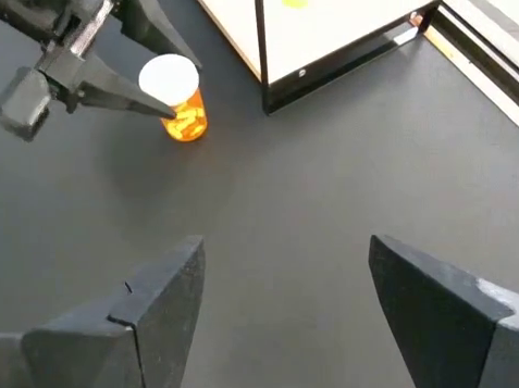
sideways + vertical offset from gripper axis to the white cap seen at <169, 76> left: 0.086 m, up: 0.044 m
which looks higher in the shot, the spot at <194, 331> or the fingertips the fingertips
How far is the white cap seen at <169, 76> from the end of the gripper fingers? around 0.222 m
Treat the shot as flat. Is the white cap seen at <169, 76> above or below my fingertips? above
